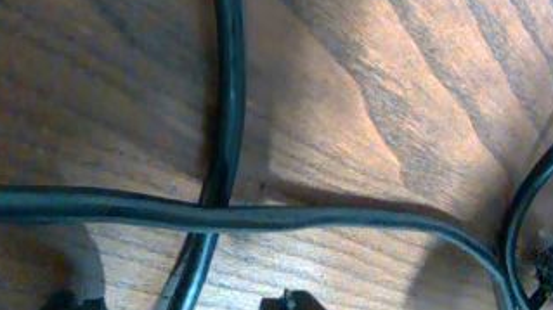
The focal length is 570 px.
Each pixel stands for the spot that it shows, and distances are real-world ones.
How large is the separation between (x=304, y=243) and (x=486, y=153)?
0.064 metres

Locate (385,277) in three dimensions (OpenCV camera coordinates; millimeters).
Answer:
(28, 33, 159)

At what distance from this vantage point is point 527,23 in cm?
14.8

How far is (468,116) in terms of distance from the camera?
149 mm

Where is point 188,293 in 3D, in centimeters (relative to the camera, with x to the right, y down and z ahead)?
(-1.7, 2.6, 10.6)

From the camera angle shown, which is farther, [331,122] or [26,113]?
[331,122]

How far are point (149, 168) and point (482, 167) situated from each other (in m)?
0.106

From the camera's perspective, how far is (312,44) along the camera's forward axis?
0.338 ft

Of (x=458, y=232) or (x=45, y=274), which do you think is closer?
(x=45, y=274)

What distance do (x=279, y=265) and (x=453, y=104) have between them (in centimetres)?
5.7

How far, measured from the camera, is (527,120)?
0.170 metres

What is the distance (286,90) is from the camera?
0.341 ft

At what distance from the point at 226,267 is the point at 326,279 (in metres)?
0.035

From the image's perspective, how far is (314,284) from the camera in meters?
0.138

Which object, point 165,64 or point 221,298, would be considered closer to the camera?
point 165,64

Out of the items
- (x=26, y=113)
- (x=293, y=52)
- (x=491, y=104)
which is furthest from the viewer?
(x=491, y=104)

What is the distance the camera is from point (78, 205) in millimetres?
82

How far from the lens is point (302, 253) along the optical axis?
0.424 feet

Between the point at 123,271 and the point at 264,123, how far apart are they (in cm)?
3.6

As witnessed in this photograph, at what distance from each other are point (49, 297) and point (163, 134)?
33 millimetres

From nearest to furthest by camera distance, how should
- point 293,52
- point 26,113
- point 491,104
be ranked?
point 26,113 → point 293,52 → point 491,104

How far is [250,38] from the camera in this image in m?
0.093

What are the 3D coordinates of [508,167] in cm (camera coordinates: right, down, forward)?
(6.6, 0.3, 17.6)
